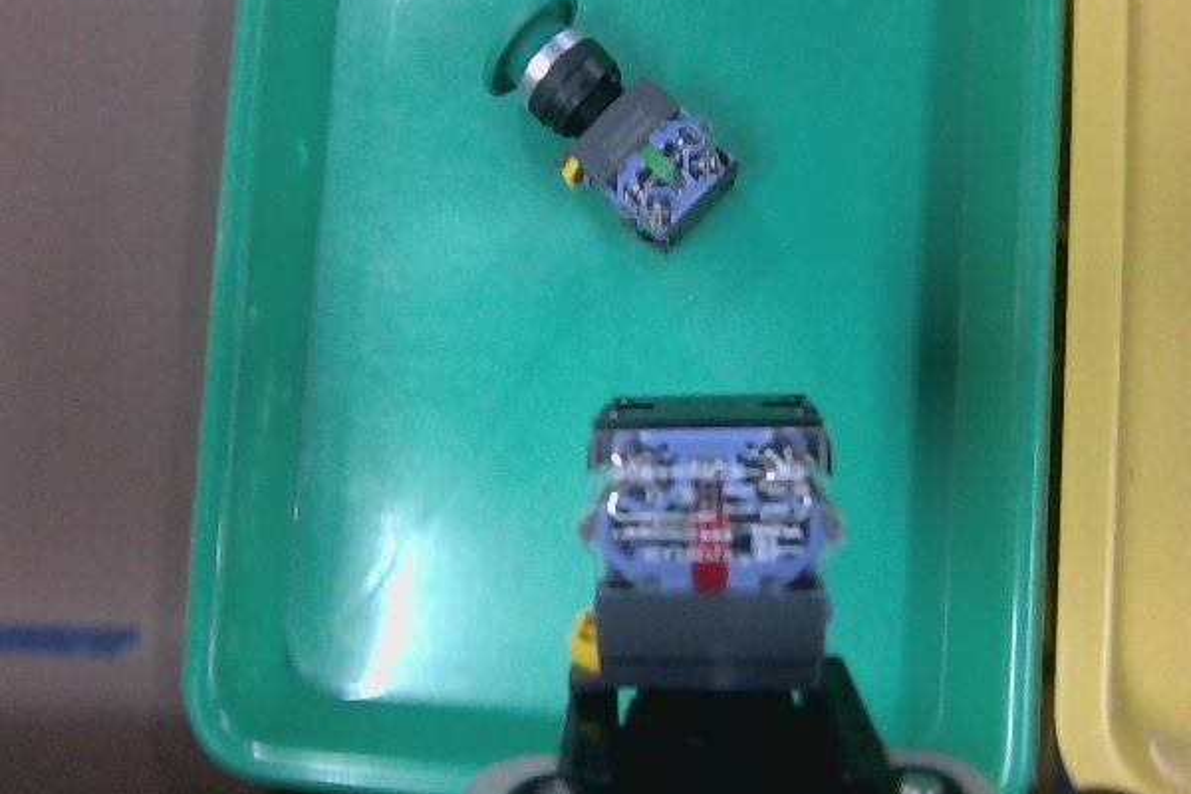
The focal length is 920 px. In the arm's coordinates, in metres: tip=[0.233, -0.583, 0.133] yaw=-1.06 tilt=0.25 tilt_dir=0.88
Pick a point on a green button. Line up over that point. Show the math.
Green button: at (709, 538)
Where the gripper would land: (707, 713)
Error right in the picture ≈ 0.001 m
Error up in the picture ≈ 0.031 m
Picture right, in the arm's axes = (cos(yaw), sin(yaw)) = (cos(-1.06), sin(-1.06)) = (0.489, -0.872)
Picture up, in the arm's axes = (-sin(yaw), cos(yaw)) = (0.872, 0.489)
Move = error right × picture right + error up × picture up = 0.001 × (0.489, -0.872) + 0.031 × (0.872, 0.489) = (0.028, 0.014) m
New position = tip + move = (0.233, -0.583) + (0.028, 0.014) = (0.261, -0.569) m
Length of the move = √(0.028² + 0.014²) = 0.031 m
Lined up already (within 0.02 m)? 0.031 ≥ 0.02, so no
